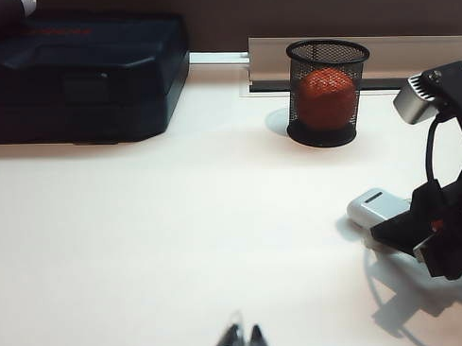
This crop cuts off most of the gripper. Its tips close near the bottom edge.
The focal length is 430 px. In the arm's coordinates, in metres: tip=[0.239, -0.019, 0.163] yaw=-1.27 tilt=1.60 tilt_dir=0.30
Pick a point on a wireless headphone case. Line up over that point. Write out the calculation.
Wireless headphone case: at (376, 207)
Going straight down, the gripper lands: below the picture
Error right in the picture ~ 0.079 m
Error up in the picture ~ 0.232 m
Picture right, in the arm's axes = (cos(yaw), sin(yaw)) = (cos(-1.27), sin(-1.27)) = (0.296, -0.955)
Picture up, in the arm's axes = (-sin(yaw), cos(yaw)) = (0.955, 0.296)
Move = error right * picture right + error up * picture up = 0.079 * (0.296, -0.955) + 0.232 * (0.955, 0.296) = (0.245, -0.007) m
Target = tip + move = (0.239, -0.019) + (0.245, -0.007) = (0.484, -0.026) m
Length of the move = sqrt(0.245**2 + (-0.007)**2) = 0.245 m
Lined up before moving (within 0.02 m)? 0.245 >= 0.02, so no
